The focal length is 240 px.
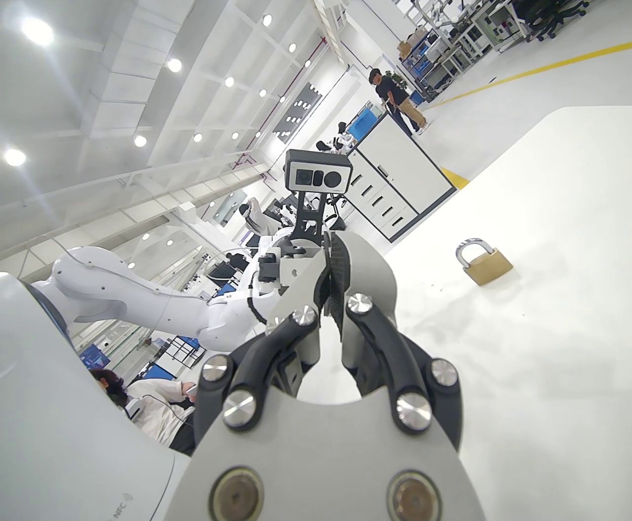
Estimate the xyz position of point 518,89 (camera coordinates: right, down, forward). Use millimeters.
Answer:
(2109, -1726, 2519)

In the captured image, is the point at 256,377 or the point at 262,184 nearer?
the point at 256,377

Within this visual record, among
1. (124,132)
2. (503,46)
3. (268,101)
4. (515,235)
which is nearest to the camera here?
(515,235)

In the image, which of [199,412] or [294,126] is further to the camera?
[294,126]

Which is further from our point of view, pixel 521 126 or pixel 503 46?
pixel 503 46

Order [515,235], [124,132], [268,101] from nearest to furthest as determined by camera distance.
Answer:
[515,235] < [124,132] < [268,101]

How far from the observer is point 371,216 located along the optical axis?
100.61 inches

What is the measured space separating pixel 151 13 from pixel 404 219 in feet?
12.836

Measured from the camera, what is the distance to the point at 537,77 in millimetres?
2323

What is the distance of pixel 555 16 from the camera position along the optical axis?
8.312 feet

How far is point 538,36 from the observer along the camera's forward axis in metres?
2.824

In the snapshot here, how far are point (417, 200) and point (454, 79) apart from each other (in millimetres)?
4794

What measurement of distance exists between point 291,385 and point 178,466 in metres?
0.443

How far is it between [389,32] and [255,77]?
9.761 ft

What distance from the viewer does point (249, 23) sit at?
3725mm

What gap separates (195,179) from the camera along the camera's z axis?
5574 mm

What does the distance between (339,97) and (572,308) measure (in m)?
6.681

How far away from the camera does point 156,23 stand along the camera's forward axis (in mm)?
2634

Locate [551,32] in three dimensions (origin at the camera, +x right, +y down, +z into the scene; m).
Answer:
(2.740, -2.621, 2.622)

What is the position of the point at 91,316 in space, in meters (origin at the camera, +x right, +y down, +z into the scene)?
(-0.452, 0.139, 0.401)

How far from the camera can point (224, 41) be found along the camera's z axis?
3.656 meters

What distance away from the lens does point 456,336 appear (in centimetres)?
27.6

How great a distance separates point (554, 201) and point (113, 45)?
4252mm
